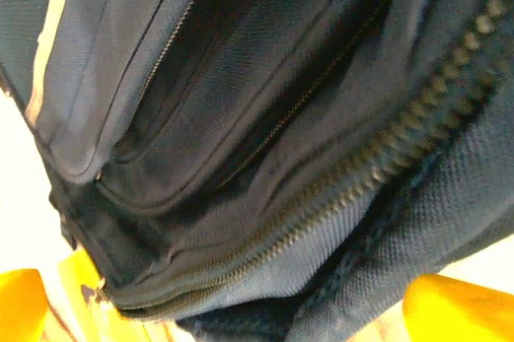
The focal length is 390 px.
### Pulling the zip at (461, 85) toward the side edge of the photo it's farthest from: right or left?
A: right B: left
B

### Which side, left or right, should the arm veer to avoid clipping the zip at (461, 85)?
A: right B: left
B

